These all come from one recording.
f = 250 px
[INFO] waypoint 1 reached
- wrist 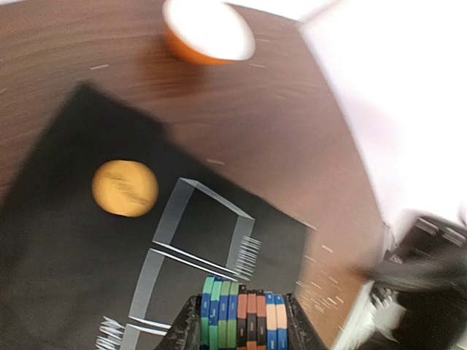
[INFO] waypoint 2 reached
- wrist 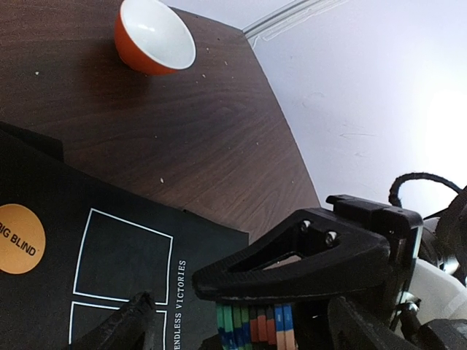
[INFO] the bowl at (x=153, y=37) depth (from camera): 10.8 inches
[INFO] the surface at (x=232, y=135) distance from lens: 16.5 inches
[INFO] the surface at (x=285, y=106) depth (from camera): 28.3 inches
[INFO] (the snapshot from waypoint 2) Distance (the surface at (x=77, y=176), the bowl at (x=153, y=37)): 8.5 inches
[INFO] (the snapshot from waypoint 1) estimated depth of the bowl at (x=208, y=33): 12.1 inches
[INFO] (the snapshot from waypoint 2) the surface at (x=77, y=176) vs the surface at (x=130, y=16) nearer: The surface at (x=77, y=176)
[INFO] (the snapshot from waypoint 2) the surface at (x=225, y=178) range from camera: 14.4 inches
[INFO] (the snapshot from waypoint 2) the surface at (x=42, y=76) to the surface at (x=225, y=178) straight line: 10.9 inches
